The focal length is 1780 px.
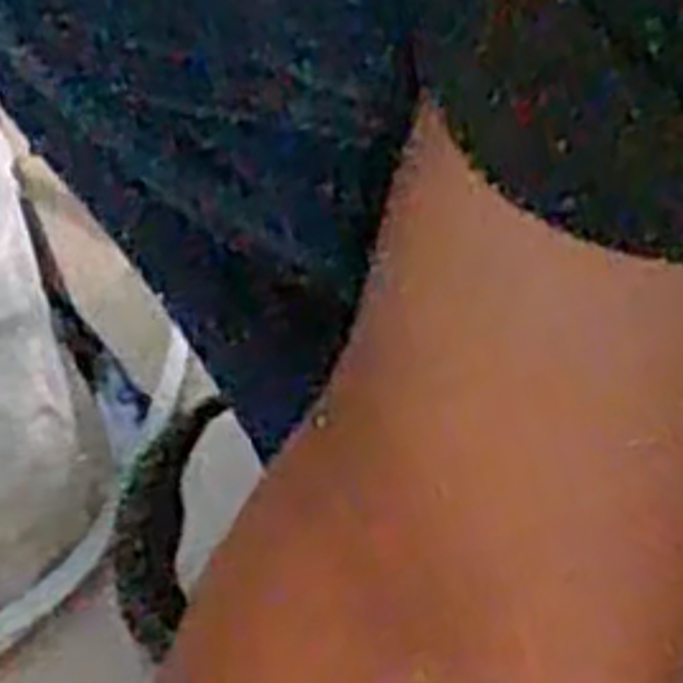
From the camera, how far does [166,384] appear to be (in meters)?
0.707

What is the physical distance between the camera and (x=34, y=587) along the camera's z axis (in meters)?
0.659

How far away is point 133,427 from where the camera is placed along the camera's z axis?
2.286ft

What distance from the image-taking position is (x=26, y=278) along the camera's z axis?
693mm

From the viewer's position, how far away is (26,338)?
2.226 feet
